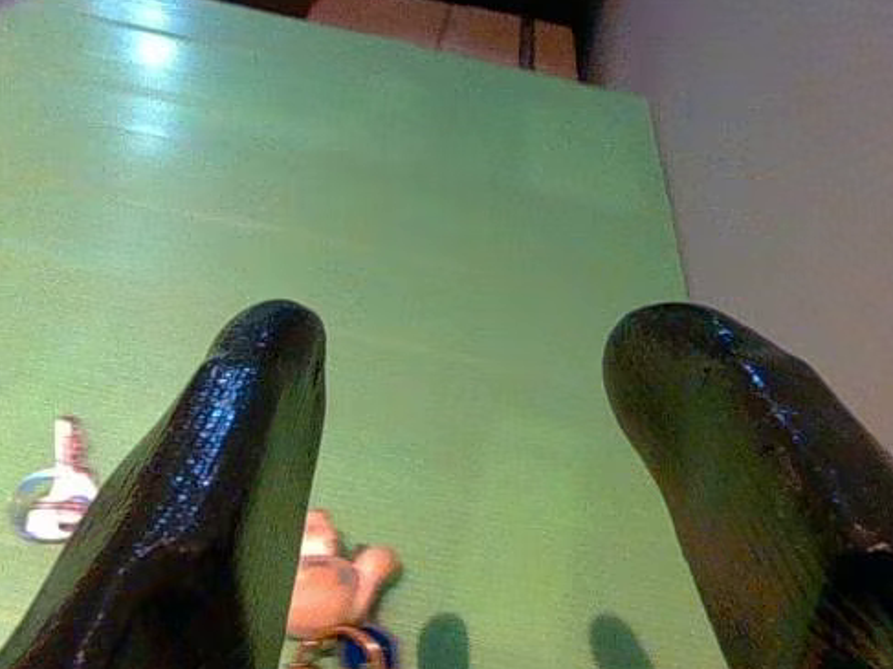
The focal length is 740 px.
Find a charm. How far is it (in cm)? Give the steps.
Position in the image: (52, 499)
Opposite edges: (30, 540), (85, 440)
Apparent span = sqrt((85 - 30)^2 + (540 - 440)^2) = 114 px
True span ≈ 3.8 cm
Depth = focal length * true span / apparent span = 740 * 3.8 / 114 = 24.7 cm
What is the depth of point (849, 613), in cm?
6.0
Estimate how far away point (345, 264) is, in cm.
36.2
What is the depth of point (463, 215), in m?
0.406
